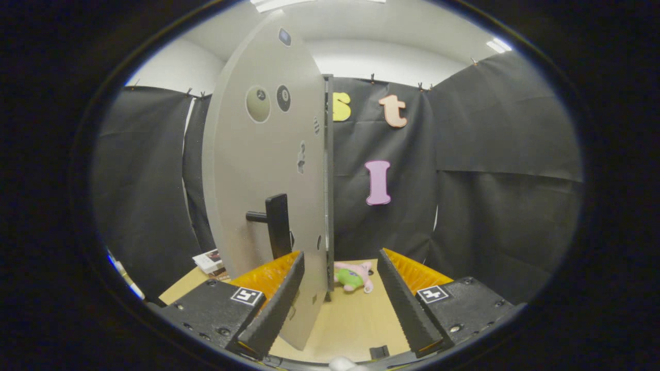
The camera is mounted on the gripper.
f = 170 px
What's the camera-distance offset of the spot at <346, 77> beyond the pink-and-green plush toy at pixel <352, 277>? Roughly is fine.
about 30 cm
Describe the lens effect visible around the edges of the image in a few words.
Circular fisheye distortion with dark edges
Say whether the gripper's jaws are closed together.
No, the gripper's jaws are open.
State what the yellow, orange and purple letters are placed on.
The letters are on the black curtain in the background.
